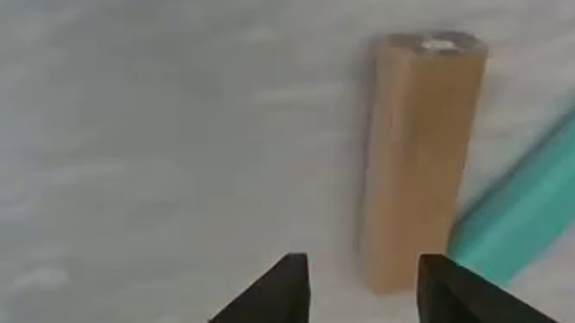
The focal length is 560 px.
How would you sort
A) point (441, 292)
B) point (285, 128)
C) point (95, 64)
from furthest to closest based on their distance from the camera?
point (285, 128) → point (95, 64) → point (441, 292)

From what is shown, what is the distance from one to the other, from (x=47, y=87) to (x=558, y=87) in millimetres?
137

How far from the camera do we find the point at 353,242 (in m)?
0.17

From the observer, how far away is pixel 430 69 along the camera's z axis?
129 mm

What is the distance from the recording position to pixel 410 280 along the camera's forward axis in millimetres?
164

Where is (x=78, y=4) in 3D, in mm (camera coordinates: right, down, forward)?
(-42, -32, 115)

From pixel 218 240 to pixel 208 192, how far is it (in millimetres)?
17

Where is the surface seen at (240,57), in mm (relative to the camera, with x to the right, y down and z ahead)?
(-11, -24, 130)

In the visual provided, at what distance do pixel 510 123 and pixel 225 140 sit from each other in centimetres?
8.4

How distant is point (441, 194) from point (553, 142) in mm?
44

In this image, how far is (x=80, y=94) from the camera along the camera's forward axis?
125 mm

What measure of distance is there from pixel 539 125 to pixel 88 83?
0.418ft

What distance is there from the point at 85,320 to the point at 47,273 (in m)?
0.02

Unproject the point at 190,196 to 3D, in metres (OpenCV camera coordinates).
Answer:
(-0.025, 0.009, 0.146)

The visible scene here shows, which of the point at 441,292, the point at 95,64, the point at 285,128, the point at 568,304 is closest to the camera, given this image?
the point at 441,292

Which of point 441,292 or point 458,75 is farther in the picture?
point 458,75

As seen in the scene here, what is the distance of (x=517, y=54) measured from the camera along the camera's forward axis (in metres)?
0.15

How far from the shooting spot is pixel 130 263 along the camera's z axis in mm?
152

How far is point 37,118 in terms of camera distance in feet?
0.41

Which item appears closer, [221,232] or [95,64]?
[95,64]

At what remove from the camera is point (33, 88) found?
0.12 m

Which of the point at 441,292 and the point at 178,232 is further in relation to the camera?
the point at 178,232

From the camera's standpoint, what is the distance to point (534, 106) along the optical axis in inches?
6.41
